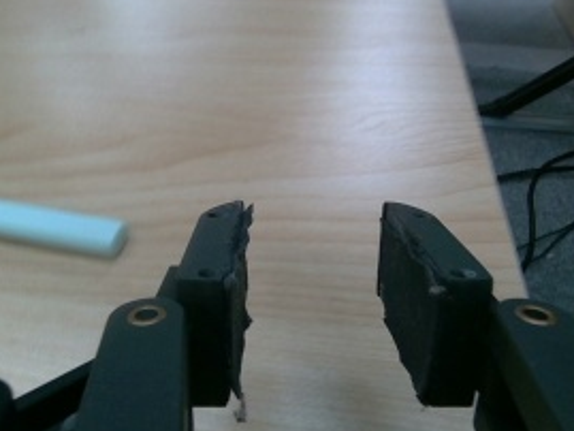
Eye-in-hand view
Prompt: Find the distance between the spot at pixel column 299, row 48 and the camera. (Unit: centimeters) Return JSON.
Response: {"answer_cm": 25.3}

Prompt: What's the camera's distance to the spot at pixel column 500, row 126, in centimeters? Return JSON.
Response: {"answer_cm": 130.6}

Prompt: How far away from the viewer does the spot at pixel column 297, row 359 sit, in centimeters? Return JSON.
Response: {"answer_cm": 12.8}

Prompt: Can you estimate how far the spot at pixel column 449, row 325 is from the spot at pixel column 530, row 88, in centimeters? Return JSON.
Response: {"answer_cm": 138.2}

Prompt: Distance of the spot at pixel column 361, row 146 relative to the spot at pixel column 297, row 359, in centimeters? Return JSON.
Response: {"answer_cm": 9.9}

